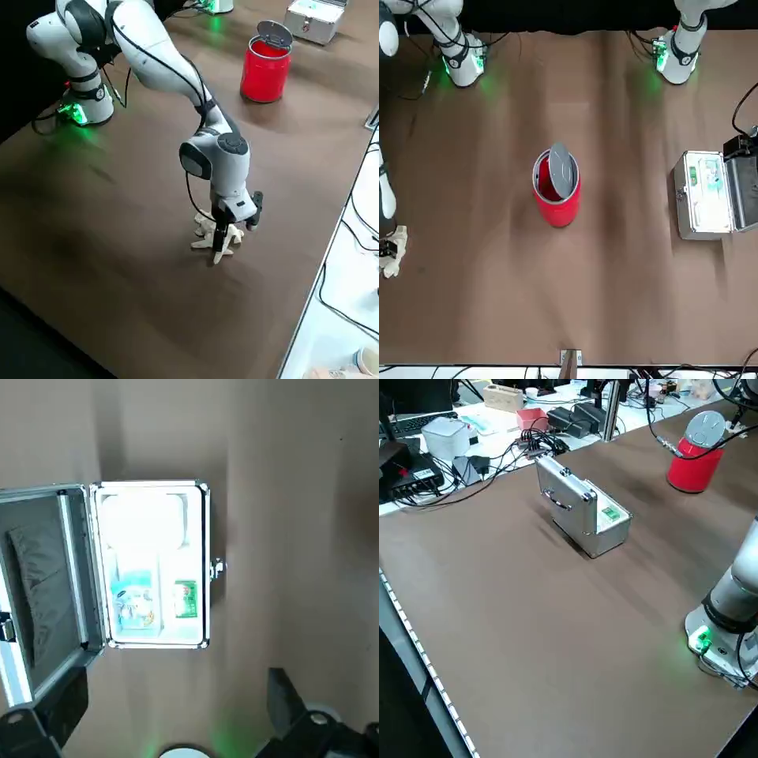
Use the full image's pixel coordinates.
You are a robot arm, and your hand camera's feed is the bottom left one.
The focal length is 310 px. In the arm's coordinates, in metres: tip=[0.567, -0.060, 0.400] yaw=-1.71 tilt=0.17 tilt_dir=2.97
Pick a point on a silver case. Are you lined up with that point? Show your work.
Silver case: pixel (150, 537)
Spot straight below the gripper: (194, 546)
Offset right in the picture ≈ -0.062 m
Offset up in the picture ≈ 0.016 m
Picture right, in the arm's axes = (cos(yaw), sin(yaw)) = (cos(-1.71), sin(-1.71)) = (-0.139, -0.990)
Picture up, in the arm's axes = (-sin(yaw), cos(yaw)) = (0.990, -0.139)
Move = offset right * picture right + offset up * picture up = -0.062 * (-0.139, -0.990) + 0.016 * (0.990, -0.139) = (0.024, 0.059) m
Target = tip + move = (0.567, -0.060) + (0.024, 0.059) = (0.591, -0.001) m
Distance to move = sqrt(0.024^2 + 0.059^2) = 0.064 m
Lined up (within 0.02 m)? 0.064 >= 0.02, so no
